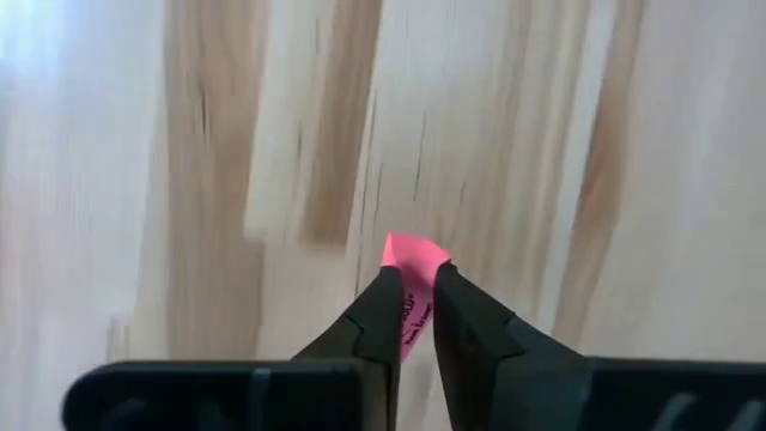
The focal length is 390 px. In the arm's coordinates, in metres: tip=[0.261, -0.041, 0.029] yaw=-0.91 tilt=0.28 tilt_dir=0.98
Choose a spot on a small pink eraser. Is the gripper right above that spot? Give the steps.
Small pink eraser: pixel (417, 250)
Spot straight below the gripper: (421, 256)
Offset right in the picture ≈ -0.002 m
Offset up in the picture ≈ 0.010 m
Picture right, in the arm's axes = (cos(yaw), sin(yaw)) = (cos(-0.91), sin(-0.91)) = (0.614, -0.790)
Picture up, in the arm's axes = (-sin(yaw), cos(yaw)) = (0.790, 0.614)
Move = offset right × picture right + offset up × picture up = -0.002 × (0.614, -0.790) + 0.010 × (0.790, 0.614) = (0.007, 0.008) m
Goal = tip + move = (0.261, -0.041) + (0.007, 0.008) = (0.268, -0.033) m
Length of the move = √(0.007² + 0.008²) = 0.011 m
Lined up (within 0.02 m)? 0.011 < 0.02, so yes
